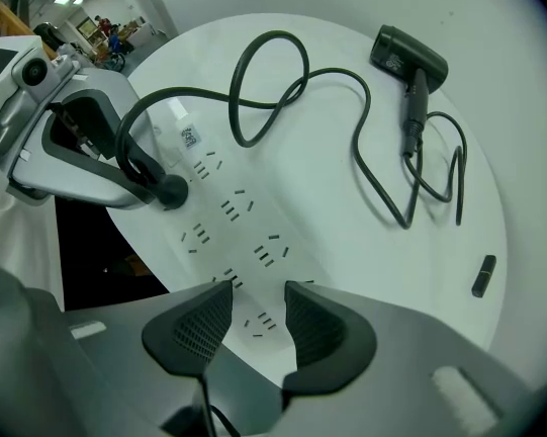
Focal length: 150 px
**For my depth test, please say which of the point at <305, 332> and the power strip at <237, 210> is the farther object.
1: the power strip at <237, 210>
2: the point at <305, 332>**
1

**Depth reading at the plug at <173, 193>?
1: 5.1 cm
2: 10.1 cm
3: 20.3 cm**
2

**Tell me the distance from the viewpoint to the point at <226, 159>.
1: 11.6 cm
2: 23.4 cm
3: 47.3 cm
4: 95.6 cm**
1

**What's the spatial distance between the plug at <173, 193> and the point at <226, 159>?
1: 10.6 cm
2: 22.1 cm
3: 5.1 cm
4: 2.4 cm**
3

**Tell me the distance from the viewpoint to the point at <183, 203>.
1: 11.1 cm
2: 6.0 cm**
1

